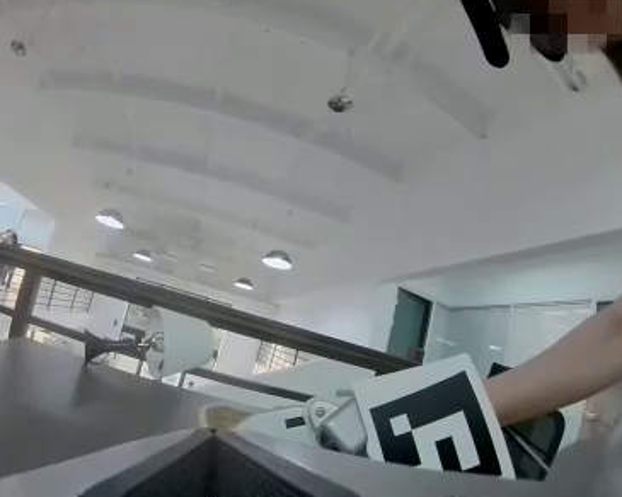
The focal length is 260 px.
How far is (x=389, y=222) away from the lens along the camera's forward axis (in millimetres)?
4103

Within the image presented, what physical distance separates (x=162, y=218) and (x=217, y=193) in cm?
154.6

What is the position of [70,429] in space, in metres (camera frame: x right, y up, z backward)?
(-0.309, -0.243, -0.187)

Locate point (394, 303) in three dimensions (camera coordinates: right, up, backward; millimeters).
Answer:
(1295, -799, -4048)

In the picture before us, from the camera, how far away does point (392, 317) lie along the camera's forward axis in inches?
155.69

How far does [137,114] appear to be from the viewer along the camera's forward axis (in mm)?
3040

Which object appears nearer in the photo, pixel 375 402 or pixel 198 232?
pixel 375 402

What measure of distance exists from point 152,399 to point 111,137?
4592 millimetres

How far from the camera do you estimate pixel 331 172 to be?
394.3cm

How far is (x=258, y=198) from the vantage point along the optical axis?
14.643ft

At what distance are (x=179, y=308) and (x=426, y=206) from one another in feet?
11.368

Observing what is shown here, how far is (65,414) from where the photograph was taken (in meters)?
0.211

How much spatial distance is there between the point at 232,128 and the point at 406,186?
2.517 metres

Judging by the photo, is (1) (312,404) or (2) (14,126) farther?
(2) (14,126)

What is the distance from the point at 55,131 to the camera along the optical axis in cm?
274.4

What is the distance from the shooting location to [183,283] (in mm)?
6006

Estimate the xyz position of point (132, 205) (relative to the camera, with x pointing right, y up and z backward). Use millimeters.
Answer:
(-3558, 1074, -4504)

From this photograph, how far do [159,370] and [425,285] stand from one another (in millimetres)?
4075

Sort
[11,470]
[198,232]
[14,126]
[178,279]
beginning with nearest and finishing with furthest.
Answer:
[11,470]
[14,126]
[198,232]
[178,279]

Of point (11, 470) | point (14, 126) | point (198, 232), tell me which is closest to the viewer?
point (11, 470)

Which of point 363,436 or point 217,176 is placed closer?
point 363,436

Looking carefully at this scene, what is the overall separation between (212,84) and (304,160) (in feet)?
5.229

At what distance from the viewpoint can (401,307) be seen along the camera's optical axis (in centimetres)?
413.6
